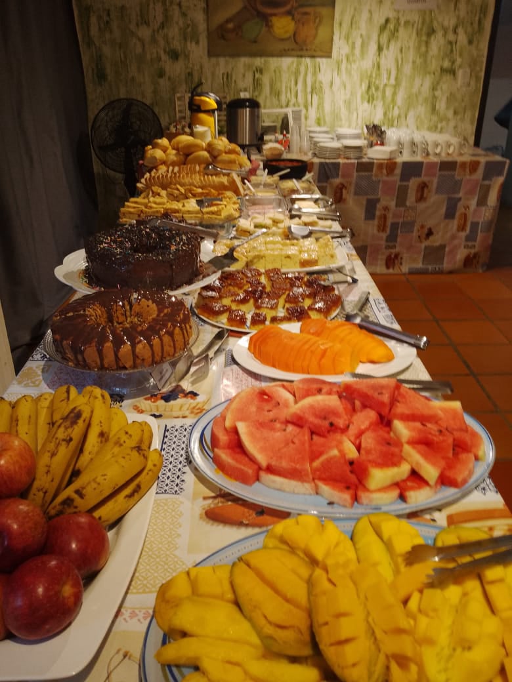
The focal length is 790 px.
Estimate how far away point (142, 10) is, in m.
3.626
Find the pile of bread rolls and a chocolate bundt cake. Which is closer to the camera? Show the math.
Pile of bread rolls: at (194, 153), depth ≈ 273.5 cm
Chocolate bundt cake: at (121, 329), depth ≈ 121.0 cm
Compare the depths: 121.0 < 273.5
Closer to the camera: chocolate bundt cake
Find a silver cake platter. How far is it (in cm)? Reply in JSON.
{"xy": [131, 377], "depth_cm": 126.3}
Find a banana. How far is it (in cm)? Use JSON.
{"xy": [58, 455], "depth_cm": 93.9}
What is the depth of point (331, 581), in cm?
78.7
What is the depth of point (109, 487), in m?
0.924
